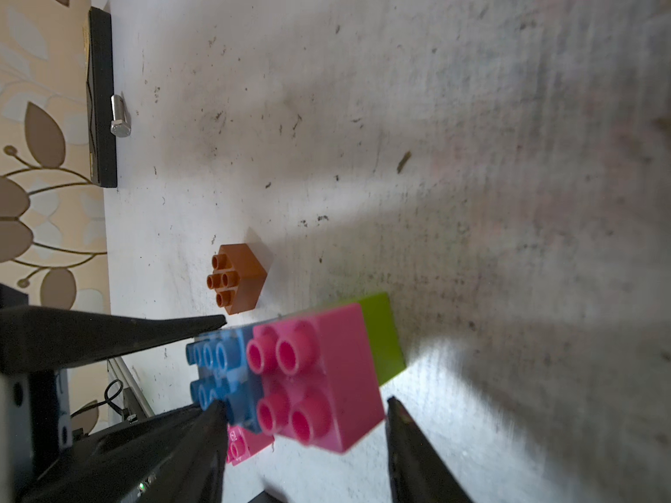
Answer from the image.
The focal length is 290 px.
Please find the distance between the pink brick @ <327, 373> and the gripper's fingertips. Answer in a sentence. Distance from the claw tips to the pink brick @ <327, 373> is estimated at 30 millimeters.
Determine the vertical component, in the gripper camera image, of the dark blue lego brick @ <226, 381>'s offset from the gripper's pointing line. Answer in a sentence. Looking through the wrist camera, the vertical separation between the gripper's forward line and the dark blue lego brick @ <226, 381> is 5 millimeters up.
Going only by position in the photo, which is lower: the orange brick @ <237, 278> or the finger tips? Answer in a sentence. The finger tips are lower in the photo.
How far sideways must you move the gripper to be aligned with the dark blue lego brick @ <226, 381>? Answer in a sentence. The lateral move that lines the hand up with the dark blue lego brick @ <226, 381> is 29 millimeters to the left.
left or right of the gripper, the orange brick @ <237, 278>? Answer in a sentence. The lateral correction needed for the orange brick @ <237, 278> is to the left.
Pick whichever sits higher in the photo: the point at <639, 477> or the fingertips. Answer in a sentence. In the photo, the fingertips appear higher than the point at <639, 477>.
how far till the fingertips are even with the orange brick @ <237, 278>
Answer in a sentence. The approach-axis offset between the TCP and the orange brick @ <237, 278> is 89 millimeters.
